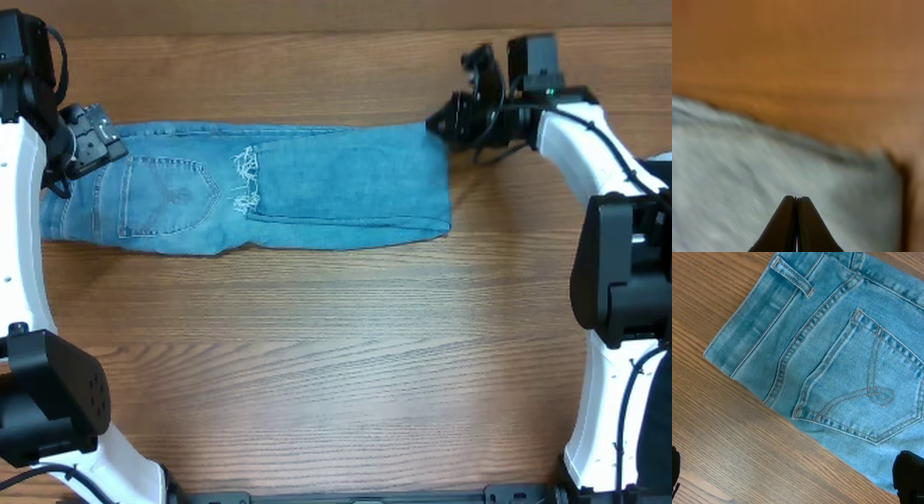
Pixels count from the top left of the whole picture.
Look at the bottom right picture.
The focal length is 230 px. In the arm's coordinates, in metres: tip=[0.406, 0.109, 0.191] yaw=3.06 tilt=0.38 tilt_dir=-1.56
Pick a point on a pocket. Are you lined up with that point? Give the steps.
Pocket: at (864, 378)
Spot straight below the gripper: (793, 393)
Error right in the image ≈ 0.090 m
Error up in the image ≈ 0.020 m
Image right, in the arm's axes = (cos(yaw), sin(yaw)) = (cos(3.06), sin(3.06)) = (-0.997, 0.082)
Image up, in the arm's axes = (-sin(yaw), cos(yaw)) = (-0.082, -0.997)
Move = error right · image right + error up · image up = 0.090 · (-0.997, 0.082) + 0.020 · (-0.082, -0.997) = (-0.091, -0.013) m
New position = tip + move = (0.406, 0.109) + (-0.091, -0.013) = (0.315, 0.096) m
Distance to move = √((-0.091)² + (-0.013)²) = 0.092 m
Lined up (within 0.02 m)? 0.092 ≥ 0.02, so no
